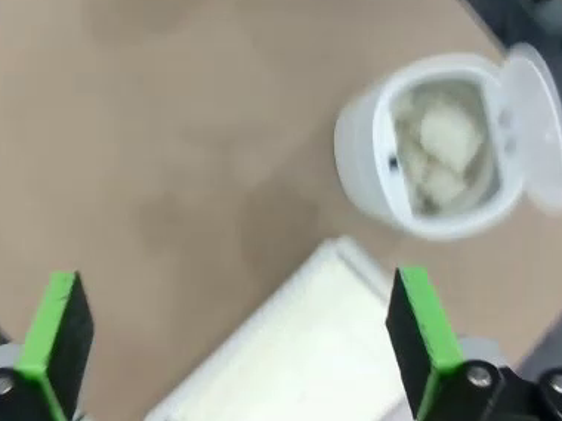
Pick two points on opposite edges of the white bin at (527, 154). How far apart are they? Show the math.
True size ≈ 14.3 cm
Edge pixels: (429, 58), (473, 233)
Apparent size = √((473 − 429)² + (233 − 58)²) = 180 px
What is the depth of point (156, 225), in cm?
50.9
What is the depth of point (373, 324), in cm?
53.2
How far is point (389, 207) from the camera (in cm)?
40.8
